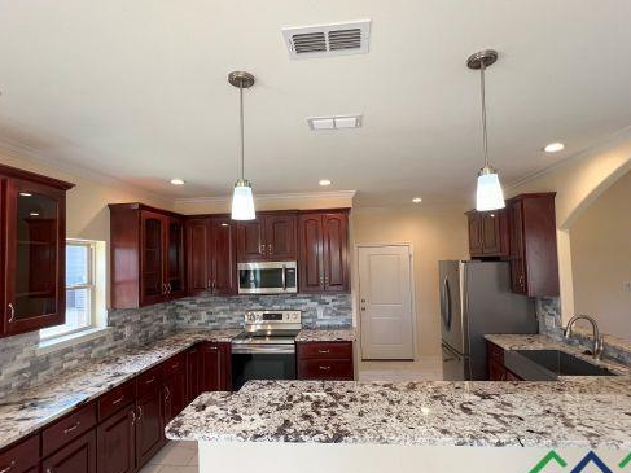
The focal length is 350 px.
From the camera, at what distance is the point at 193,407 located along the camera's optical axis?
1.42 meters

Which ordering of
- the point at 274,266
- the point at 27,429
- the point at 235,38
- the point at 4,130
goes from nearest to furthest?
the point at 235,38 < the point at 27,429 < the point at 4,130 < the point at 274,266

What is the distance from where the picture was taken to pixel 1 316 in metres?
1.97

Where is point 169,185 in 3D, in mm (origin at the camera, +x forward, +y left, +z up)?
(3826, 1571, 533)

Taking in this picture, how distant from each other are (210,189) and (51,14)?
2855 mm

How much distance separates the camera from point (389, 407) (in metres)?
1.39

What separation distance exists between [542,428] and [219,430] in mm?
1101

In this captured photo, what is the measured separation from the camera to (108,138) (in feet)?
7.84

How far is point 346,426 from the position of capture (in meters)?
1.20

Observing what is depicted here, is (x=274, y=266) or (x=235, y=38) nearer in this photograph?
(x=235, y=38)

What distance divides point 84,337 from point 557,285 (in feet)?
13.9

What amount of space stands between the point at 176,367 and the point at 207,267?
1.24 metres

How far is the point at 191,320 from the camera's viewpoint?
14.8 feet

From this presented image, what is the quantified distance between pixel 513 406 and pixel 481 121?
5.38ft

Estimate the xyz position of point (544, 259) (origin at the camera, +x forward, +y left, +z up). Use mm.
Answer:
(3292, -2165, -228)

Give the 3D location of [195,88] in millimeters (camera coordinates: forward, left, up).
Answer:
(1750, 585, 714)

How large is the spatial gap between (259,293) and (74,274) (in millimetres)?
1831

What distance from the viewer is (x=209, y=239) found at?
4288 mm

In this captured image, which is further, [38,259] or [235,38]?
[38,259]

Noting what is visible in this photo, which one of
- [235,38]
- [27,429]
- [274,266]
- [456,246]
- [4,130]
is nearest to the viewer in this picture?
[235,38]

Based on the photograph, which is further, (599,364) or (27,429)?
(599,364)

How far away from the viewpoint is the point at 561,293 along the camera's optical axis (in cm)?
322

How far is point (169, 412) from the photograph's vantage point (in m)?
3.24
